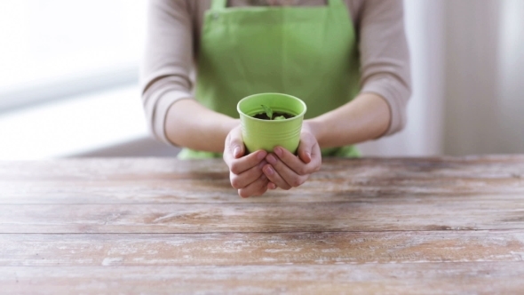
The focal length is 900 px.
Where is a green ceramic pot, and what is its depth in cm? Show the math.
Position in the image: (271, 127)
Opposite edges: (240, 120), (301, 123)
Size in pixels = √((301 − 240)² + (123 − 120)²) = 61 px
Real size ≈ 9.0 cm
Depth = focal length × real size ÷ size in pixels = 900 × 9.0 ÷ 61 = 132.8 cm
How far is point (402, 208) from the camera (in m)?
1.406
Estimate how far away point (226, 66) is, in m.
1.706
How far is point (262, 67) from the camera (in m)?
1.701
